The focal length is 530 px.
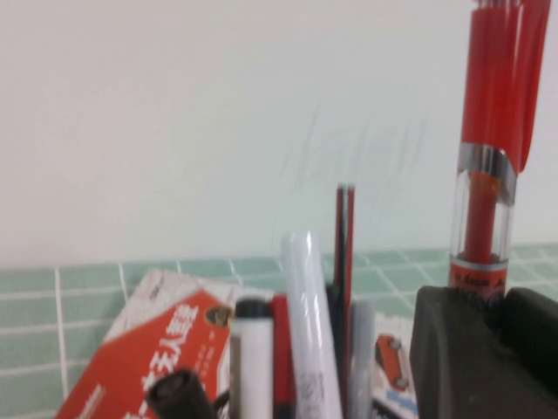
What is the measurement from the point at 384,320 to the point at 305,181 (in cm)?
14.1

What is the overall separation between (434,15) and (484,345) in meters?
0.410

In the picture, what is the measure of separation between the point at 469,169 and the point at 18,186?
0.369 meters

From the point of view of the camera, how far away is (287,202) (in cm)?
48.2

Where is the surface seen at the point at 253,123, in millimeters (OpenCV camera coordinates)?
(-16, -75, 432)

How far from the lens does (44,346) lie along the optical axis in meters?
0.354

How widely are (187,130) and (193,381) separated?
28.9 centimetres

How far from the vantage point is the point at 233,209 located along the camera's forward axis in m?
0.468

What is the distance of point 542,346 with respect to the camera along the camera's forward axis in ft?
0.325

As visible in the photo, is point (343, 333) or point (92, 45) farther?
point (92, 45)

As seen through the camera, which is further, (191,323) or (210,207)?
(210,207)

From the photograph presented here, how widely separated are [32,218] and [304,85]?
0.238 m

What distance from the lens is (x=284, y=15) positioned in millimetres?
396

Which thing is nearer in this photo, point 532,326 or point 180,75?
point 532,326

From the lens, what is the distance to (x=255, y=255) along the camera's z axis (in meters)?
0.501

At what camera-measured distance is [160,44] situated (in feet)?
1.241

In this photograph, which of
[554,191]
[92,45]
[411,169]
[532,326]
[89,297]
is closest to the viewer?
[532,326]

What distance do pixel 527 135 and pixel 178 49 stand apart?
32.1 centimetres

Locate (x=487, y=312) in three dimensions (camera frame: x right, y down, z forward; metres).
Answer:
(0.044, 0.020, 0.110)

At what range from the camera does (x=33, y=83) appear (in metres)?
0.363

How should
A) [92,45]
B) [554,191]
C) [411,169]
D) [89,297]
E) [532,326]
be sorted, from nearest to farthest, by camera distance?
1. [532,326]
2. [92,45]
3. [89,297]
4. [411,169]
5. [554,191]

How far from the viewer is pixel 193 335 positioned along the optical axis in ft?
1.186

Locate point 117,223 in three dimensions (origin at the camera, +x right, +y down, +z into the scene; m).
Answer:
(-0.129, 0.006, 0.438)
